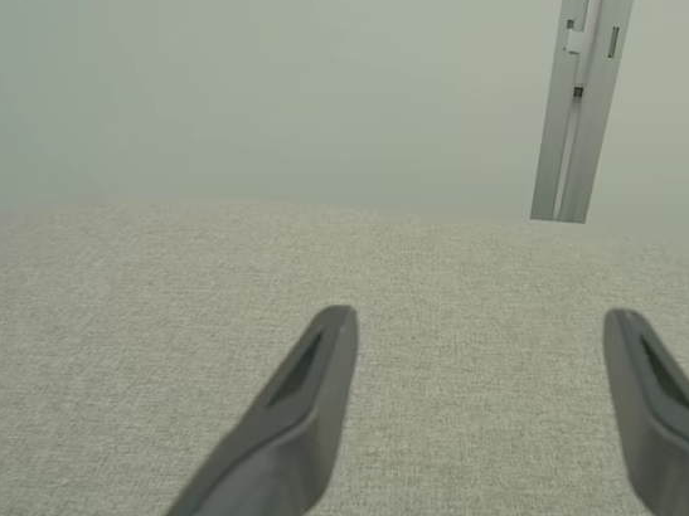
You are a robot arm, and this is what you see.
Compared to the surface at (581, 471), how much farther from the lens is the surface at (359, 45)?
Close to 52.4 cm.
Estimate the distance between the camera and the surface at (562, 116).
Depth: 76.7 cm.
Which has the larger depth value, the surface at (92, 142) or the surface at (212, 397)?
Probably the surface at (92, 142).
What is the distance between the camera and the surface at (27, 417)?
That's 29.7 cm.
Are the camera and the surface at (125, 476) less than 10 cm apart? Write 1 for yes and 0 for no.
0
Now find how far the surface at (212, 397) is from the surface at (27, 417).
approx 7.9 cm
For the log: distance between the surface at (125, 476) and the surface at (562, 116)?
approx 68.1 cm
